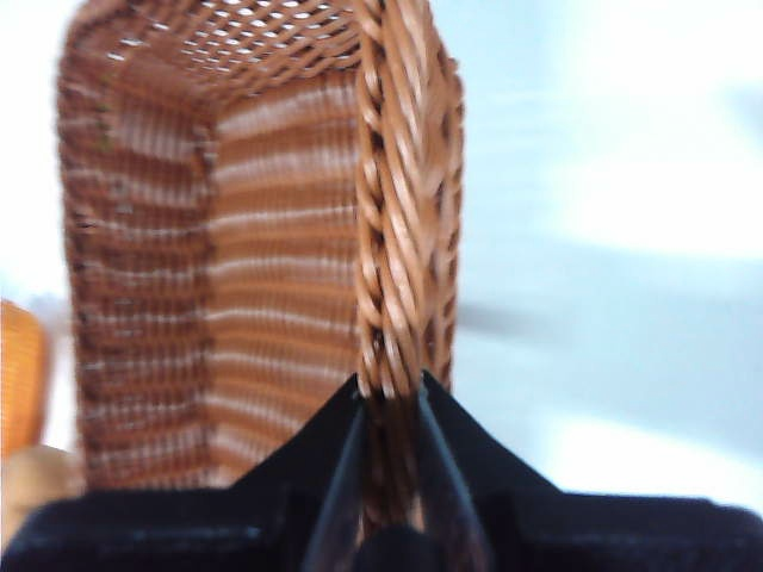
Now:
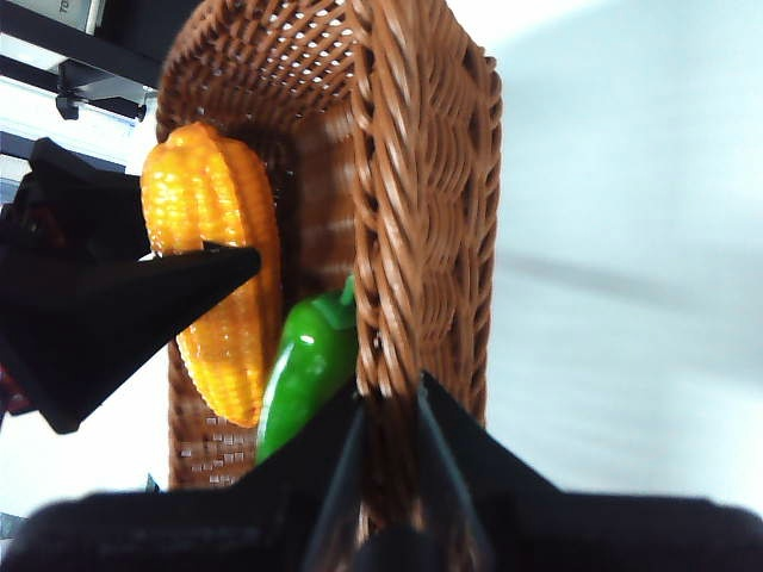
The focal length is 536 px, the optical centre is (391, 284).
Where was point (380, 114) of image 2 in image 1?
moved
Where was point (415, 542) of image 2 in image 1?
on the gripper
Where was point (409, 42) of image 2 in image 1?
moved
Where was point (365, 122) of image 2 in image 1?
moved
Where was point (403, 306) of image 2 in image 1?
moved
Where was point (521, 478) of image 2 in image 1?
on the gripper
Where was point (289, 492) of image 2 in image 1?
on the gripper
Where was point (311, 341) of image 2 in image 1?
out of view
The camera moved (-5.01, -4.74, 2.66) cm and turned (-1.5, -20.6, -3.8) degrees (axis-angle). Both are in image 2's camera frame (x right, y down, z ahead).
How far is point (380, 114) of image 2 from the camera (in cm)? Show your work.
In image 1: it moved, so can't triangulate
Depth by eye ~ 11.3 cm
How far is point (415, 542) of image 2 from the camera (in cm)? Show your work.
In image 1: it moves with the camera, so can't triangulate
Depth by eye ~ 9.7 cm
